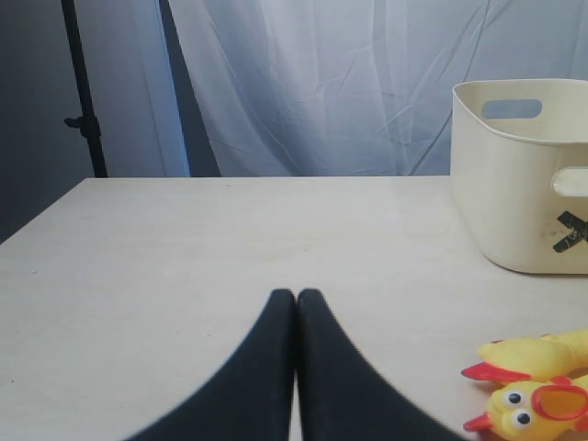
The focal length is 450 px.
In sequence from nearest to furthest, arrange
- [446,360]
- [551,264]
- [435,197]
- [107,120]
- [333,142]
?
1. [446,360]
2. [551,264]
3. [435,197]
4. [333,142]
5. [107,120]

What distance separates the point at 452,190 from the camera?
0.599 metres

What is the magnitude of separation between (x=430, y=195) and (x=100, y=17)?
0.761 metres

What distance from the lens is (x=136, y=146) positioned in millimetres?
1083

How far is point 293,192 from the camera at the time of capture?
65.6 cm

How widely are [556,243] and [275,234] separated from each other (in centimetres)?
29.6

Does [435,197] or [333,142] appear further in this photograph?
[333,142]

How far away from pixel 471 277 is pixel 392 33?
45.1 centimetres

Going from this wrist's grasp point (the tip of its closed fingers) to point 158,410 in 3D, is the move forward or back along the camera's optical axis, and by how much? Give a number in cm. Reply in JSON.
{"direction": "forward", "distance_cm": 21.6}

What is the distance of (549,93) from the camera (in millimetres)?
590

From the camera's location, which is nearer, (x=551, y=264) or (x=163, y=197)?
(x=551, y=264)

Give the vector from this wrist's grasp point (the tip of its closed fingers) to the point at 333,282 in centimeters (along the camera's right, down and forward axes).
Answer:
(4.0, 5.3, 34.1)

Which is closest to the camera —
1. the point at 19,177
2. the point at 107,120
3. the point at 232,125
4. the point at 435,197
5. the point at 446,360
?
the point at 446,360

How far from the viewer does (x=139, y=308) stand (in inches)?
17.38

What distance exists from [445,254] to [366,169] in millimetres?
401

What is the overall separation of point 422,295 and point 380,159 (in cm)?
45.4

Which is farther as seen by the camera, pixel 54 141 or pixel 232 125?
pixel 54 141

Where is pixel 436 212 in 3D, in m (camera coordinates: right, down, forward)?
(0.184, 0.017, 0.580)

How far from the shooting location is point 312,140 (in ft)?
2.890

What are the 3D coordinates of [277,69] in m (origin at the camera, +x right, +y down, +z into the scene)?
(-0.030, -0.240, 0.837)

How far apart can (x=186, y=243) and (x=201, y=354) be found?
18.8 cm

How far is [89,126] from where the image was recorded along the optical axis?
80.5 centimetres

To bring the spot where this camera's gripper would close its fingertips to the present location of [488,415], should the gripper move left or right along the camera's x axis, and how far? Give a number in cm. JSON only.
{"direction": "right", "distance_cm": 12.1}

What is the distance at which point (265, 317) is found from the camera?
0.098 m

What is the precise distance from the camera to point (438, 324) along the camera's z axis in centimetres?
39.9

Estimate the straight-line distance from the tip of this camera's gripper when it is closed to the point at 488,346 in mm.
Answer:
278

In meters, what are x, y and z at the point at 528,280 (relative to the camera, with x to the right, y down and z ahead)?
(0.230, 0.079, 0.446)
